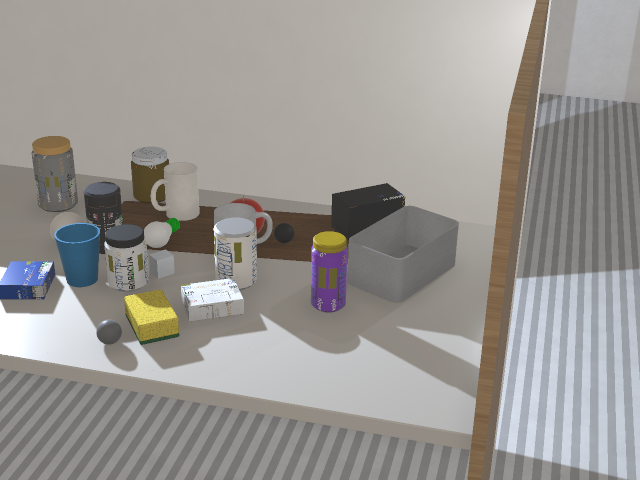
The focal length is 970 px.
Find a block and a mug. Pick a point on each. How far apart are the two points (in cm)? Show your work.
Block: pixel (161, 264), depth: about 172.8 cm
Mug: pixel (179, 191), depth: about 191.3 cm
Gap in the image plane: about 14.0 cm
Depth gap = 191.3 - 172.8 = 18.5 cm
Straight-line distance = sqrt(gap in the image plane^2 + depth gap^2) = sqrt(14.0^2 + 18.5^2) = 23.2 cm
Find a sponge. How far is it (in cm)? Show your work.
Position in the image: (151, 317)
Edge pixels: (129, 321), (174, 311)
Size in pixels = sqrt((174 - 129)^2 + (321 - 311)^2) = 46 px
True size: about 7.6 cm
Depth = focal length * true size / size in pixels = 970 * 7.6 / 46 = 160.3 cm
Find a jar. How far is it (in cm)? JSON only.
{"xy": [148, 173], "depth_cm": 197.5}
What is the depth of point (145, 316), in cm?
155.3
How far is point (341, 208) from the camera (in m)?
1.872
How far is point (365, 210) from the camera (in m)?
1.864
